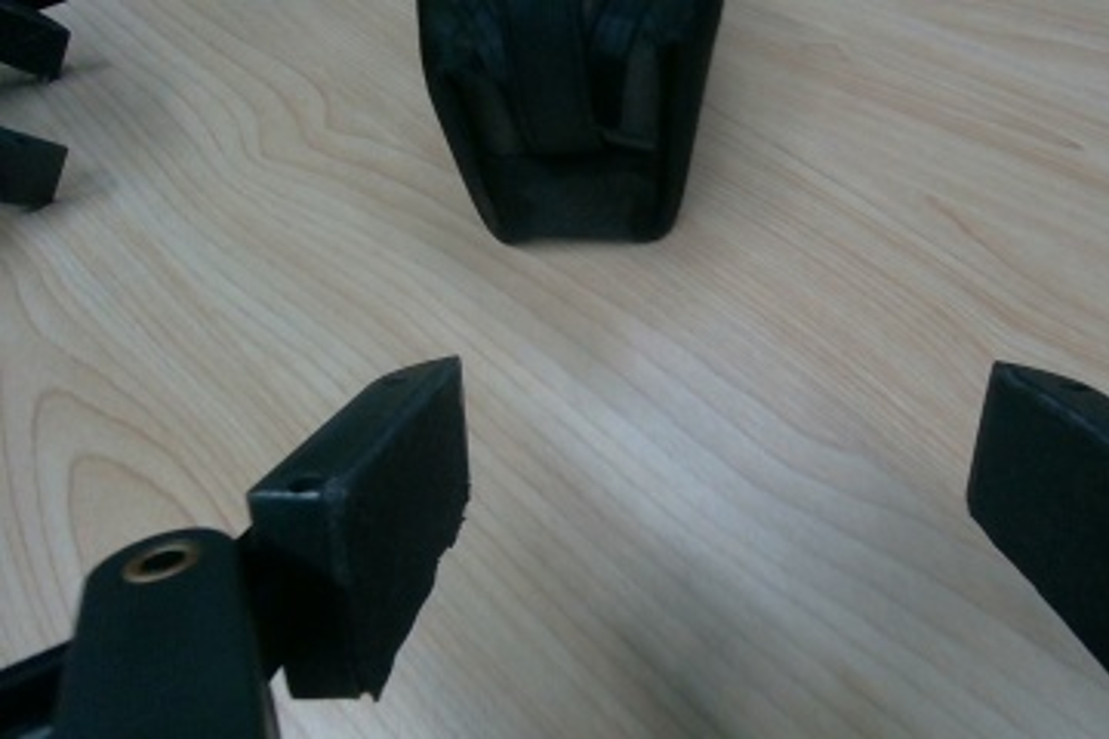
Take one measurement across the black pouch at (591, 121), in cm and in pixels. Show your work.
Actual size ≈ 6.7 cm
Opposite edges: (442, 121), (697, 121)
Size in pixels = 697 - 442 = 255 px
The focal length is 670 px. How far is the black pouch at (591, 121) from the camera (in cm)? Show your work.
Distance from the camera = focal length · actual size / size in pixels = 670 · 6.7 / 255 = 17.6 cm
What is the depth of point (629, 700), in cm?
12.9
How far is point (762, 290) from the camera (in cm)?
19.3
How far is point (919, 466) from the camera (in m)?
0.157
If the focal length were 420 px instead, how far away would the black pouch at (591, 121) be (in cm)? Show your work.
Distance from the camera = focal length · actual size / size in pixels = 420 · 6.7 / 255 = 11.0 cm
